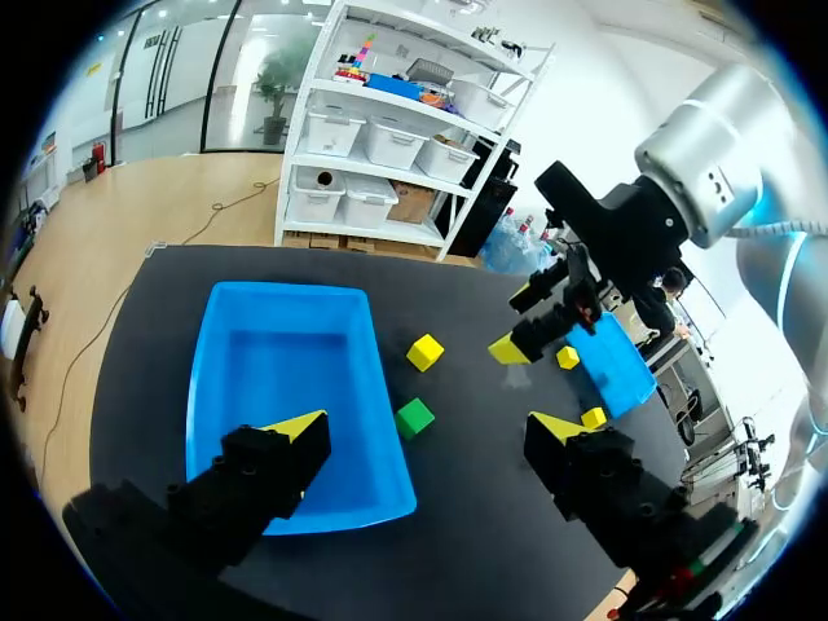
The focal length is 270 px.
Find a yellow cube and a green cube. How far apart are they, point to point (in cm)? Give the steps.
Yellow cube: pixel (427, 349), depth ≈ 33.0 cm
Green cube: pixel (412, 417), depth ≈ 26.8 cm
Gap across the image ≈ 6.5 cm
Depth gap = 33.0 − 26.8 = 6.2 cm
Straight-line distance = √(gap across the image² + depth gap²) = √(6.5² + 6.2²) = 9.0 cm
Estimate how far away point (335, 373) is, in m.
0.289
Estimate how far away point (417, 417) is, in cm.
27.0
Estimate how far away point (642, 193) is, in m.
0.127
